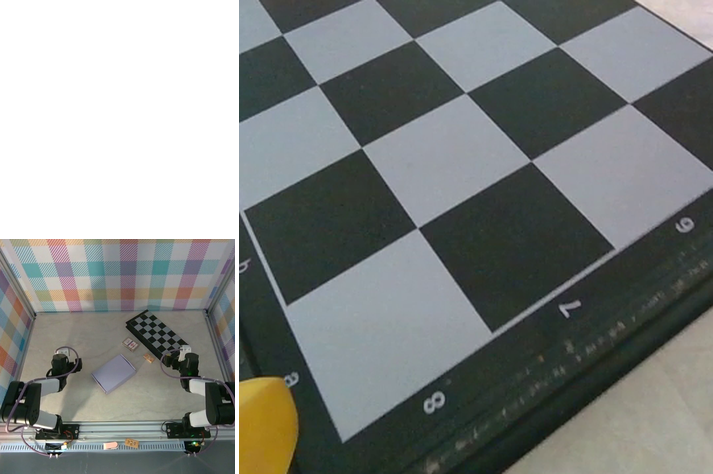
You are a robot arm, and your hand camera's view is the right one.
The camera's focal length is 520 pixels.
Q: My fingers vs the black-and-white checkerboard at pixel <432, 141>: how far apart, left to right (meters)?
A: left 0.038
Q: How far should I advance the hand so its fingertips are level with the black-and-white checkerboard at pixel <432, 141> (meters)?
A: 0.092
